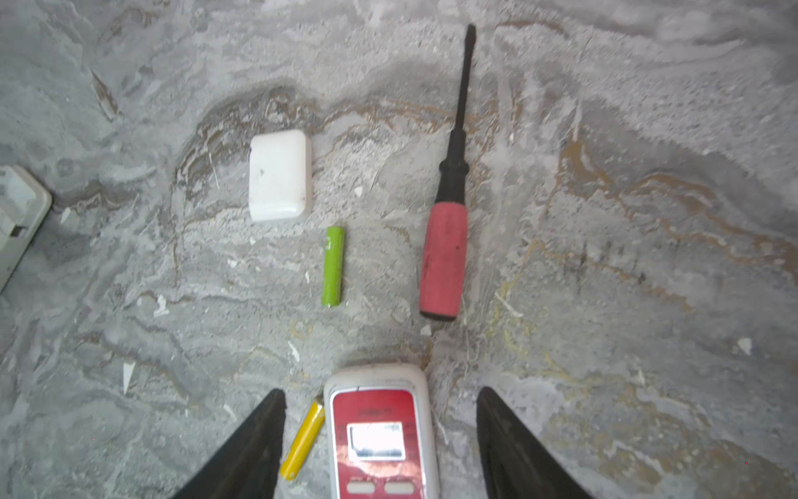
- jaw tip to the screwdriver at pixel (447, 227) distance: 81 millimeters
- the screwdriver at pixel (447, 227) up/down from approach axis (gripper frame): up by 32 millimeters
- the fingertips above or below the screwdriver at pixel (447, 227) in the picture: below
